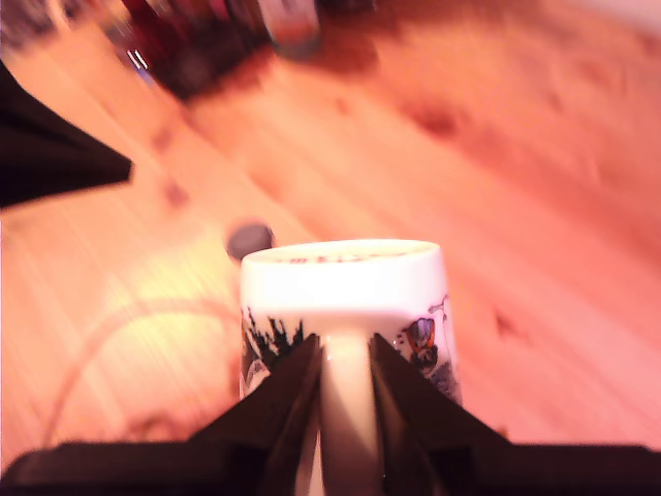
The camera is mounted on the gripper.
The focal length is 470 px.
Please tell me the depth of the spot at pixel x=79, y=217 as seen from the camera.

43.0 cm.

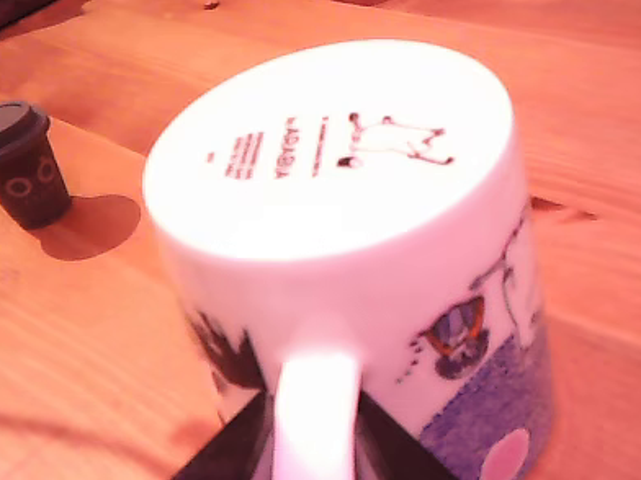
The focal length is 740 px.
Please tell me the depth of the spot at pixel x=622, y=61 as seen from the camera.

28.6 cm.

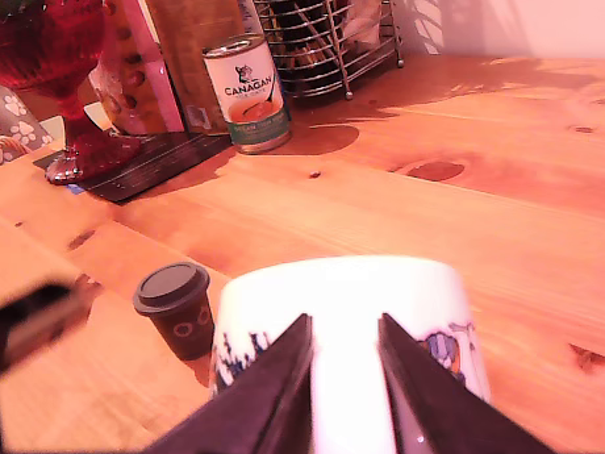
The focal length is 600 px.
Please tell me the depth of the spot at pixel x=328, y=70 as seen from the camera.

55.7 cm.

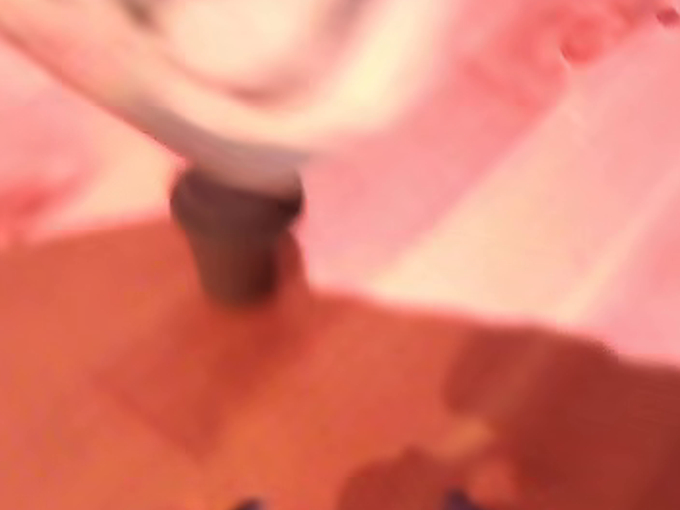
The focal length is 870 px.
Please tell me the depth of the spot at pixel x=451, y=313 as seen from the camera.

26.1 cm.

